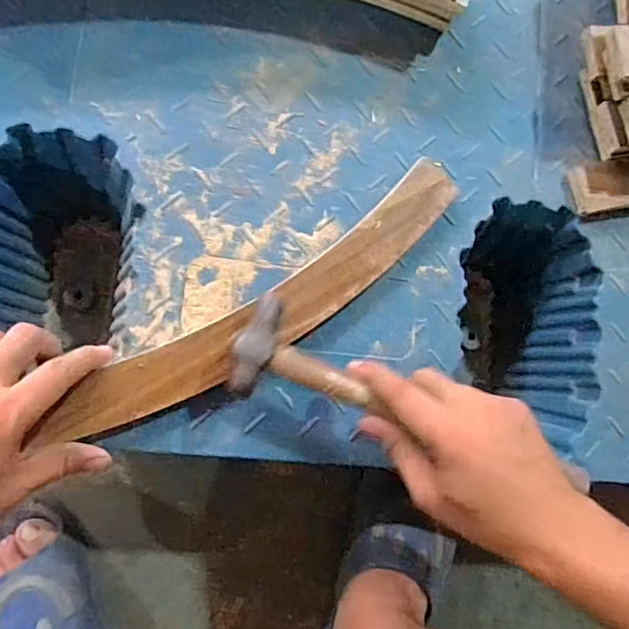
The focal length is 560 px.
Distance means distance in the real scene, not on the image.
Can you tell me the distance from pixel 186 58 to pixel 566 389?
0.460 m

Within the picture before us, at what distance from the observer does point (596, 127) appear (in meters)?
0.525

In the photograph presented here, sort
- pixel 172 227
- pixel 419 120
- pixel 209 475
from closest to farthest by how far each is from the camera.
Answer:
pixel 172 227, pixel 419 120, pixel 209 475

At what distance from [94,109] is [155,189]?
84 mm

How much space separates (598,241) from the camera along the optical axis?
52.8 centimetres

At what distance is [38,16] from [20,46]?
0.031 metres

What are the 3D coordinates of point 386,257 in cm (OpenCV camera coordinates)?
(6.0, -4.8, 47.0)

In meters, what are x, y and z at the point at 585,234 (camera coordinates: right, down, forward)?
(0.253, -0.075, 0.526)

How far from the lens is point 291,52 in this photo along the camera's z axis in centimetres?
49.7

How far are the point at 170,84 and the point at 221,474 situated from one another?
37.5 centimetres

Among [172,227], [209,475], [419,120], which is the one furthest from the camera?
[209,475]

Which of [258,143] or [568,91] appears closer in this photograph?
[258,143]

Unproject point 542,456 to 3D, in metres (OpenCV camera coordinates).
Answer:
(0.155, 0.096, 0.381)

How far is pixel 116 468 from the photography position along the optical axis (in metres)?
0.557

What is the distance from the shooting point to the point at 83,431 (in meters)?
0.415

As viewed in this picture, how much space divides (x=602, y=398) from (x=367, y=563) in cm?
26.5

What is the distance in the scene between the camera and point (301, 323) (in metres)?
0.453

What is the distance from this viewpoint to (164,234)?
0.456 meters

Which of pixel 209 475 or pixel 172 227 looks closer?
pixel 172 227

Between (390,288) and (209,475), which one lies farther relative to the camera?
(209,475)

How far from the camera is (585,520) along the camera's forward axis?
353 mm

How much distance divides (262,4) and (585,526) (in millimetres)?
486

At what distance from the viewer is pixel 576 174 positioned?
517 millimetres
